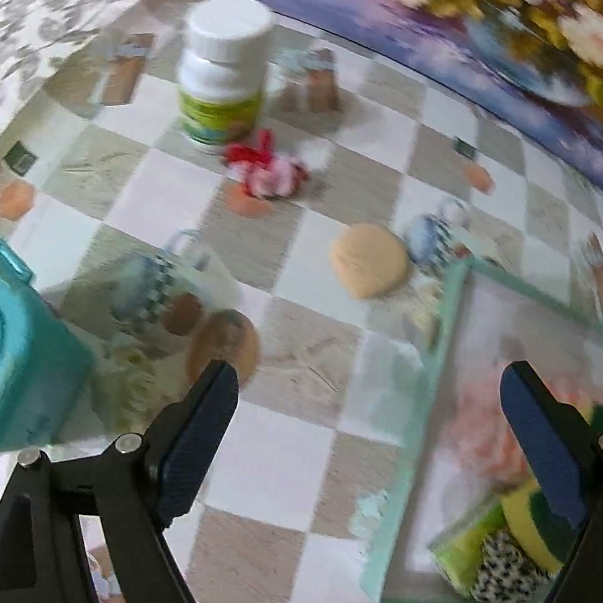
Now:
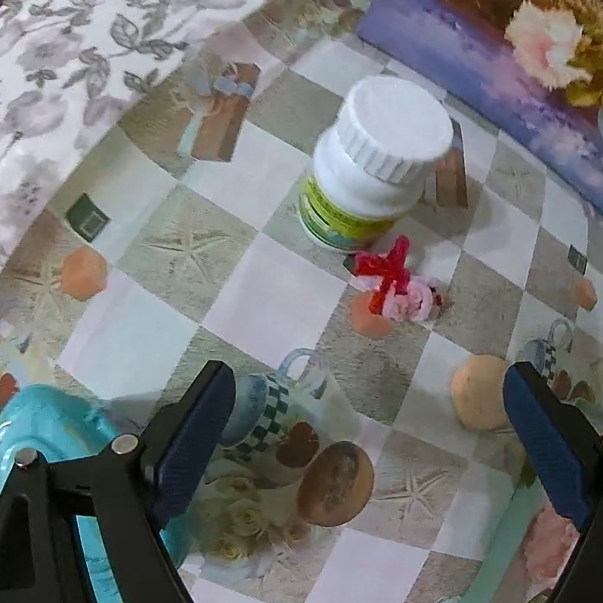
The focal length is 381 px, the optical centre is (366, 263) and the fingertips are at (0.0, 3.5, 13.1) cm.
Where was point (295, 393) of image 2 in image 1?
[180, 267]
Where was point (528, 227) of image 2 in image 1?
[406, 124]
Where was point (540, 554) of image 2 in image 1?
[474, 440]
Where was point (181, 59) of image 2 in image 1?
[93, 38]
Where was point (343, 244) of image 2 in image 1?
[213, 139]
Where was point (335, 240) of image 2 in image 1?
[207, 137]
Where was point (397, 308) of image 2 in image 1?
[264, 184]
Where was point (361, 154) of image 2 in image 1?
[201, 48]
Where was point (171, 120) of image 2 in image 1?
[85, 81]
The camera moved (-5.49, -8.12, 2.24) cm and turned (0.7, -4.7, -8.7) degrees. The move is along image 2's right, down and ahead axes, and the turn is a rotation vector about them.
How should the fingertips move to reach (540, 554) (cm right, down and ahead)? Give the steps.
Match in image 1: (474, 440)
Lens distortion: too large to triangulate
Estimated depth ≈ 19.0 cm
Right of the camera ≈ 12.3 cm
Down from the camera ≈ 20.7 cm
Offset = (right, down, depth) − fingertips = (12.3, 20.7, 19.0) − (0.0, 3.5, 13.1) = (12.3, 17.2, 5.9) cm
Between the fingers? no
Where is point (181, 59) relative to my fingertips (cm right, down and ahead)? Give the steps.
Match in image 1: (93, 38)
Lens distortion: too large to triangulate
Estimated depth ≈ 24.4 cm
Right of the camera ≈ -14.6 cm
Down from the camera ≈ -16.2 cm
Offset = (right, down, depth) − fingertips = (-14.6, -16.2, 24.4) − (0.0, 3.5, 13.1) = (-14.6, -19.7, 11.3) cm
Between the fingers? no
